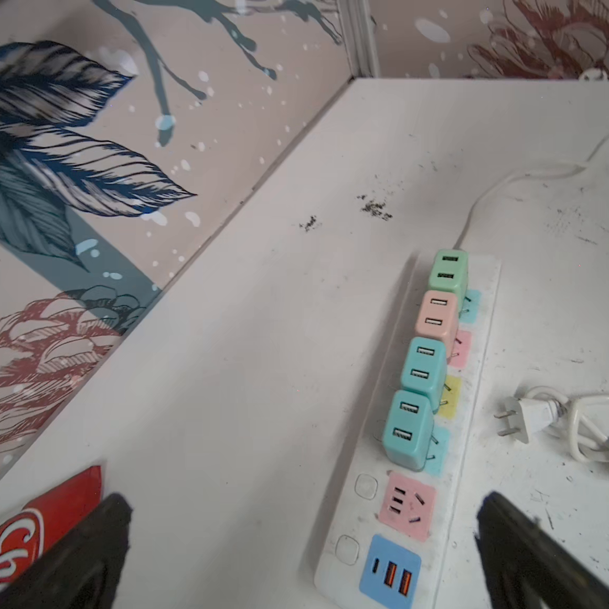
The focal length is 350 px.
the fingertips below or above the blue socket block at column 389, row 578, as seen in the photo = above
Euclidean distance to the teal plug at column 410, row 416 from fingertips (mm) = 169
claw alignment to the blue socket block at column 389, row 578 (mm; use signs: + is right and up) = (61, -171)
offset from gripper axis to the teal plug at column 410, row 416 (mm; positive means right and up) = (77, -84)
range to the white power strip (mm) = 249
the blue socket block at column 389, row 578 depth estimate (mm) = 237
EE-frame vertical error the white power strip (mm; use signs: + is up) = -174
